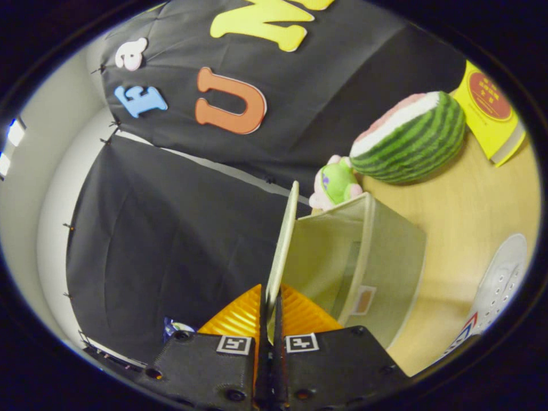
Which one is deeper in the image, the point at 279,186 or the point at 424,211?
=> the point at 279,186
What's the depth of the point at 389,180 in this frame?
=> 13.2 in
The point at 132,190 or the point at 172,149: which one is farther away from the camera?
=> the point at 172,149
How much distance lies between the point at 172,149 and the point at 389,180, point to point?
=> 44.6 in
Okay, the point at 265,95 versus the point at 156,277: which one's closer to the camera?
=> the point at 265,95
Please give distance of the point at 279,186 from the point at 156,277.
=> 34.2 in
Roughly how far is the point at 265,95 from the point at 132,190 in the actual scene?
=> 35.3 in
